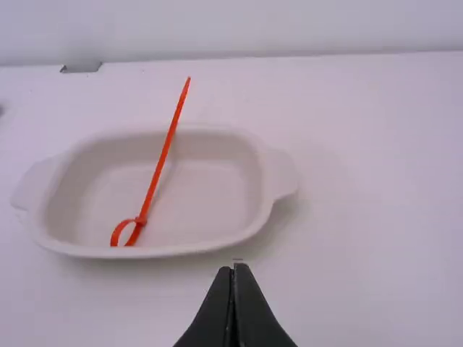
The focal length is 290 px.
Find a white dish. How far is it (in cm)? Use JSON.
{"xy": [222, 181], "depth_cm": 29.1}
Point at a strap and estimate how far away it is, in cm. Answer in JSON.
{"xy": [140, 220], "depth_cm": 25.6}
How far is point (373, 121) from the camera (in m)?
0.36
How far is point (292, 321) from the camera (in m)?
0.20
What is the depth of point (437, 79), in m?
0.43
